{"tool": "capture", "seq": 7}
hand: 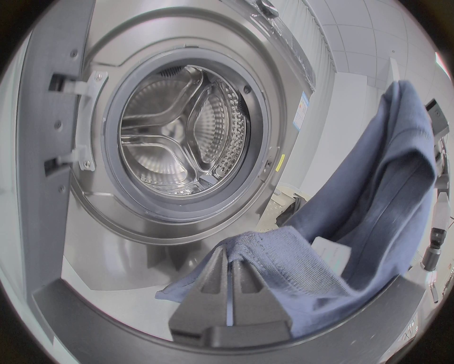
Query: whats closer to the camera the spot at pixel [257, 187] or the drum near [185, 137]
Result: the spot at pixel [257, 187]
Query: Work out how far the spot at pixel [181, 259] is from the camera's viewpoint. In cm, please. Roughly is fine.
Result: 30 cm
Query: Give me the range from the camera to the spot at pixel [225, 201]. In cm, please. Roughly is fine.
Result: 31 cm
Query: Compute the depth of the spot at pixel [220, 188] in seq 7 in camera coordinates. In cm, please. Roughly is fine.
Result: 35 cm
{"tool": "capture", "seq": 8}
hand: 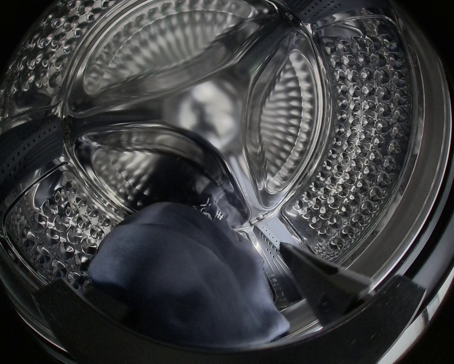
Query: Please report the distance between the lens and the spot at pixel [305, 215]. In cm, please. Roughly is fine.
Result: 23 cm
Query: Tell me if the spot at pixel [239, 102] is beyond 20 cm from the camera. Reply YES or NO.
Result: NO
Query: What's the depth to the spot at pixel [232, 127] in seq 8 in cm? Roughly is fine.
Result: 17 cm
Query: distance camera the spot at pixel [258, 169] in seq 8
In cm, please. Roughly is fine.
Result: 22 cm
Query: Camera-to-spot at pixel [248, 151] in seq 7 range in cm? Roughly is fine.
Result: 33 cm
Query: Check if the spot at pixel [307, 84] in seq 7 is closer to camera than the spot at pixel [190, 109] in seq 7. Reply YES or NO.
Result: YES
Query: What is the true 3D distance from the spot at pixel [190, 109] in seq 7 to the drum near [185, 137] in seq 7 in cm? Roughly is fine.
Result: 11 cm
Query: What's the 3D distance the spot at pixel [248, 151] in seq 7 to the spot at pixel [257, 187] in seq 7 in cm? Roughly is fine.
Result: 11 cm
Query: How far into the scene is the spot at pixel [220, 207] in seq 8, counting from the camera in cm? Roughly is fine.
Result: 25 cm
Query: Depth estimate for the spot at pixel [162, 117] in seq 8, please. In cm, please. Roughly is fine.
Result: 14 cm
